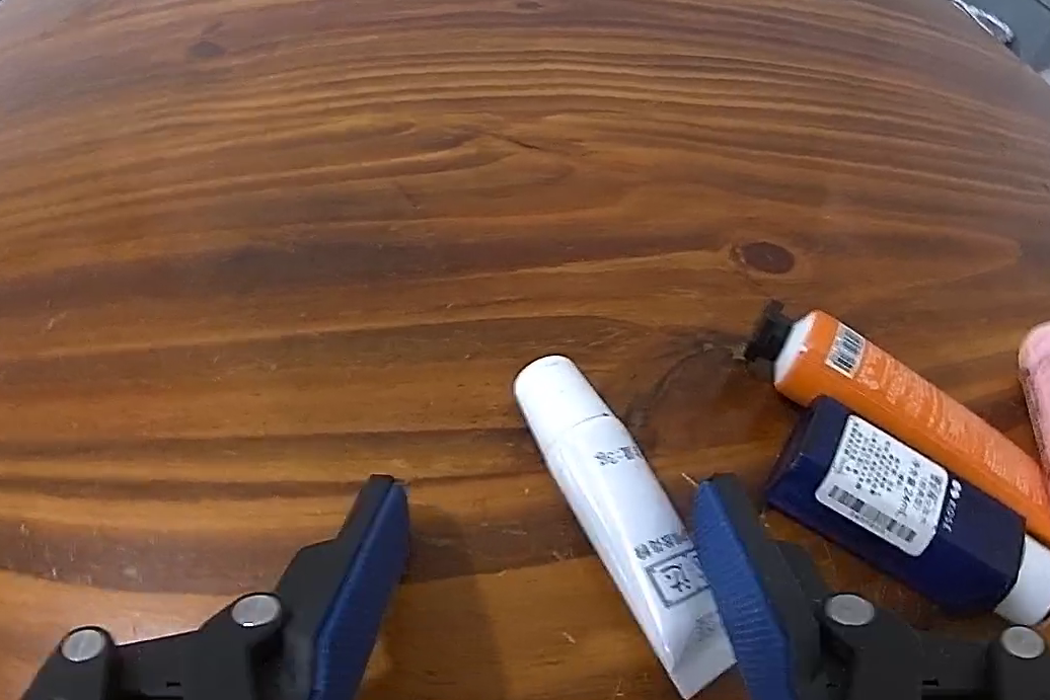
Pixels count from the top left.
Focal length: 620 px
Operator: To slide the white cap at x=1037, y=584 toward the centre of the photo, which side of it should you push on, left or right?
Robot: right
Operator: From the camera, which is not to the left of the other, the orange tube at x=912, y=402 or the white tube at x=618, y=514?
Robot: the orange tube
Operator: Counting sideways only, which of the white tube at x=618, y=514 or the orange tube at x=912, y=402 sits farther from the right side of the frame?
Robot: the white tube
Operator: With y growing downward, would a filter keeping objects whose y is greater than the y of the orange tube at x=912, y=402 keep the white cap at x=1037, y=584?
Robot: yes
